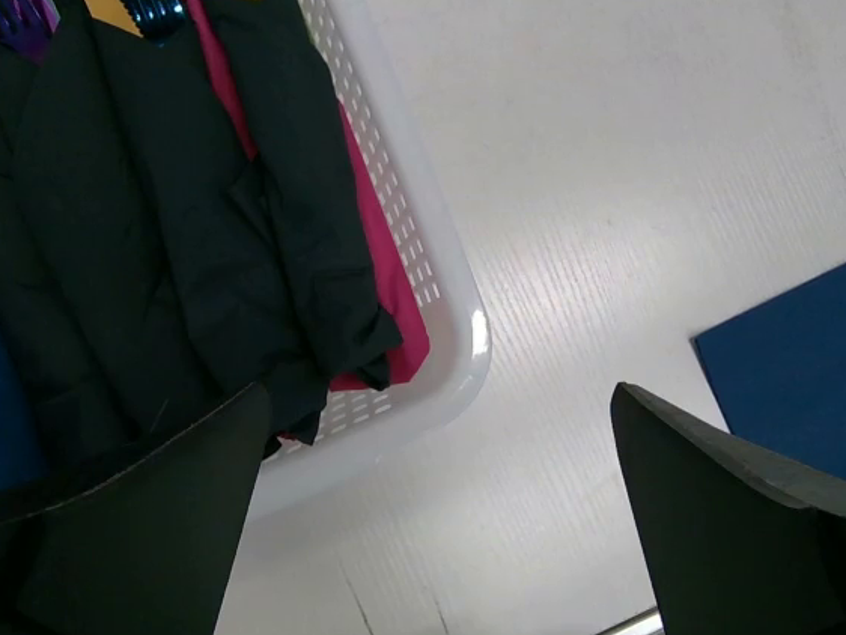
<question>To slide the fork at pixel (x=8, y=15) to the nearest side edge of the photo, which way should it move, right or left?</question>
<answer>left</answer>
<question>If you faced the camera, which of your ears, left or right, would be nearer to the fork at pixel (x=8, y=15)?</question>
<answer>right</answer>
